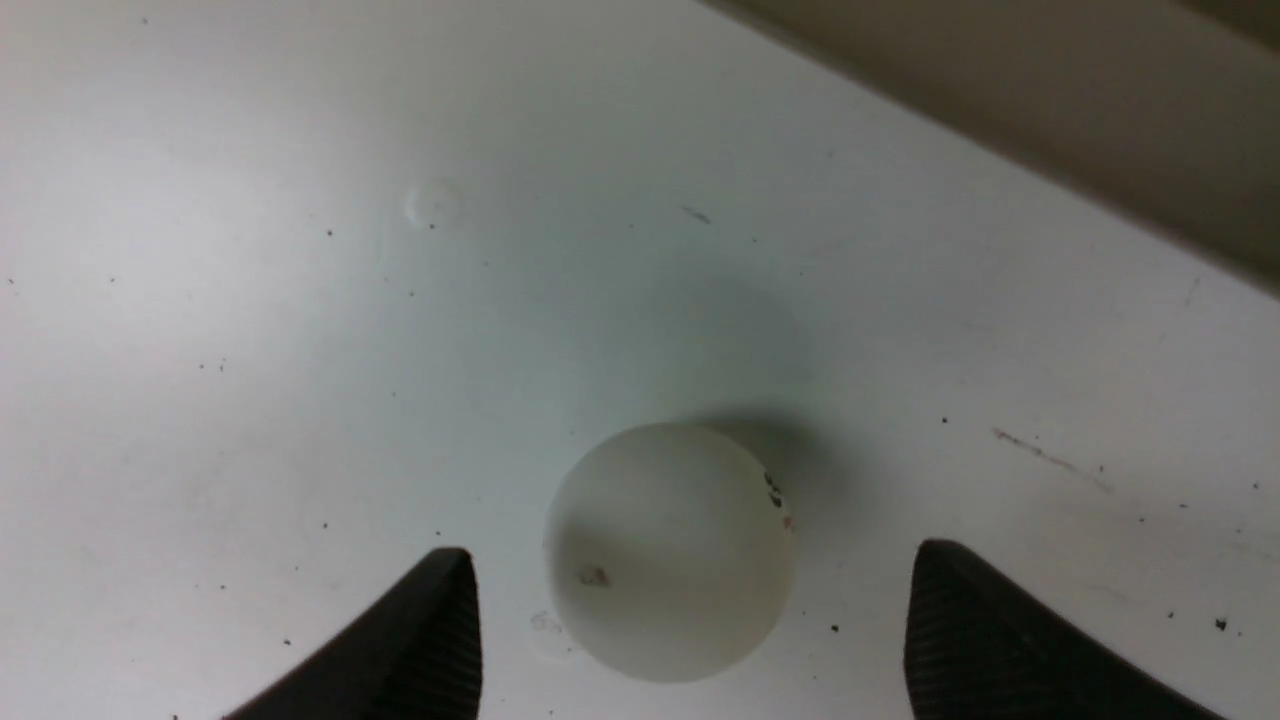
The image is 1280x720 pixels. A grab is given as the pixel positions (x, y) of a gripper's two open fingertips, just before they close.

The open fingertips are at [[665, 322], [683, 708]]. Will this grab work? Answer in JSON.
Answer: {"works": true}

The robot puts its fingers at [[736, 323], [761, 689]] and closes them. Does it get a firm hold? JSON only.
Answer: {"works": true}

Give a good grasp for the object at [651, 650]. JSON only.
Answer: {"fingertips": [[498, 506], [849, 534]]}

